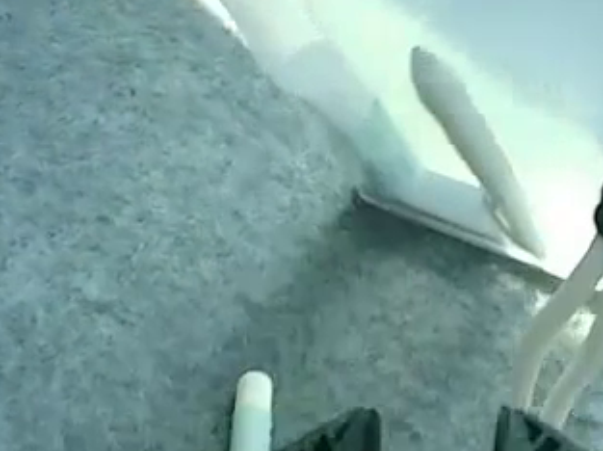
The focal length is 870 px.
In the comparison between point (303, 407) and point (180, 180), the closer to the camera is point (303, 407).
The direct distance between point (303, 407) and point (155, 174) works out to five inches.
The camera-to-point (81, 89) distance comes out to sixteen inches.
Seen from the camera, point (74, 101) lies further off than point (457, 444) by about five inches.
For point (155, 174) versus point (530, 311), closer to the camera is point (530, 311).
